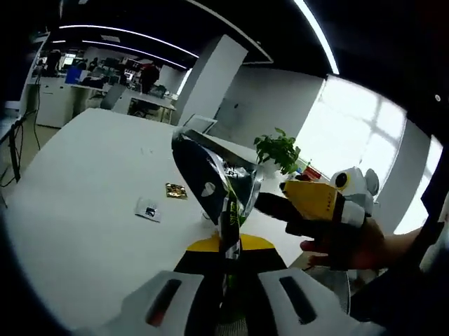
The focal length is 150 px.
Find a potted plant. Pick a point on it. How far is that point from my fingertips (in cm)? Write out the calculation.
Where the fingertips would meet: at (225, 224), depth: about 12.4 cm
Potted plant: at (276, 152), depth: about 99.5 cm
Forward = object depth - fingertip depth = 99.5 - 12.4 = 87.1 cm
Right of the fingertips: about 34.1 cm
Down from the fingertips: about -15.8 cm
Distance = sqrt(forward^2 + right^2 + down^2) = sqrt(87.1^2 + 34.1^2 + (-15.8)^2) = 94.9 cm
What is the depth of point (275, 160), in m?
1.01
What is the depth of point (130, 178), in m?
0.36
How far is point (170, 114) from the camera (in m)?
2.48
